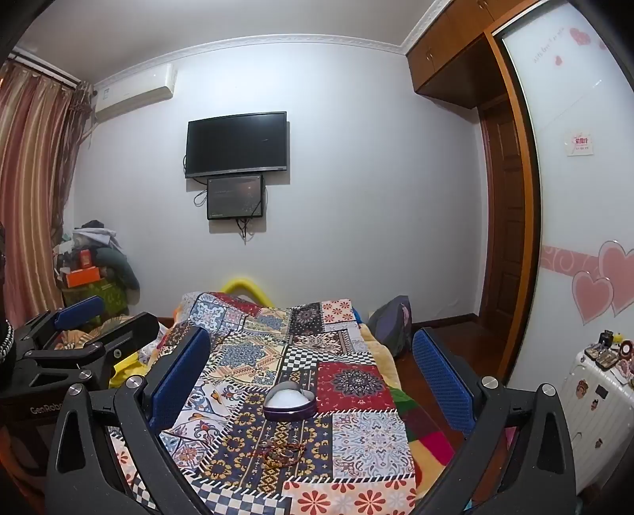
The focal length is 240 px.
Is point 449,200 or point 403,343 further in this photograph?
point 449,200

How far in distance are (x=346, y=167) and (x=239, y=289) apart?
45.80 inches

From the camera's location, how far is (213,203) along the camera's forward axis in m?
1.54

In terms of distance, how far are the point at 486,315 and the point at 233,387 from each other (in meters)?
2.18

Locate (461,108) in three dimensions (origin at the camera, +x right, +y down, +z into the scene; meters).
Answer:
(1.411, -1.422, 1.605)

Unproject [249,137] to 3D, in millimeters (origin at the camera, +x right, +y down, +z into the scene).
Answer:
(-413, -860, 1495)

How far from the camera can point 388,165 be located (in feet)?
5.45

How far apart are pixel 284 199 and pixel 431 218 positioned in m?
1.15

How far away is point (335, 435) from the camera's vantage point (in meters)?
0.33

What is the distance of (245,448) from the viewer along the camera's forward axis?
30.5 cm

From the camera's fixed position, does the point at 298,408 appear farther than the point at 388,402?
No

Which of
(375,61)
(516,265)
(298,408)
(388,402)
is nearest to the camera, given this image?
(298,408)

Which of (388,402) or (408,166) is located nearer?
(388,402)

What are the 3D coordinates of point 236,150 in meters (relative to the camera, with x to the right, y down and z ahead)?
(-0.498, -0.766, 1.503)

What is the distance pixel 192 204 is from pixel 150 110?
0.99 meters

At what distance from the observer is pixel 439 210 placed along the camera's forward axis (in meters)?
1.75

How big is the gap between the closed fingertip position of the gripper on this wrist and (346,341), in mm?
759

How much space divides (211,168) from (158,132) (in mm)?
657

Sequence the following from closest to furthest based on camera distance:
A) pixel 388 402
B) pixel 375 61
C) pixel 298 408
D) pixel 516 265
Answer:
pixel 298 408 < pixel 388 402 < pixel 516 265 < pixel 375 61

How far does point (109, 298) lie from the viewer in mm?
1368

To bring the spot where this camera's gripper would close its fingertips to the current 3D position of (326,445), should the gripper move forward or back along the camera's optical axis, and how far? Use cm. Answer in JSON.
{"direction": "forward", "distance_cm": 17.9}

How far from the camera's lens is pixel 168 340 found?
2.499 feet

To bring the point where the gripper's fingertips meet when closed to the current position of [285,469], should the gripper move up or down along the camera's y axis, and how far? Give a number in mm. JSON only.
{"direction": "down", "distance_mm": 265}

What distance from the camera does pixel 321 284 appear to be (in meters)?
1.77

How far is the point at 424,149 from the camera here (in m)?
1.66

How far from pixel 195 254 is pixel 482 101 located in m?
2.72

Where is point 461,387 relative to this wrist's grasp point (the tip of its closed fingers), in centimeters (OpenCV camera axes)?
(5.6, 1.0, -6.0)
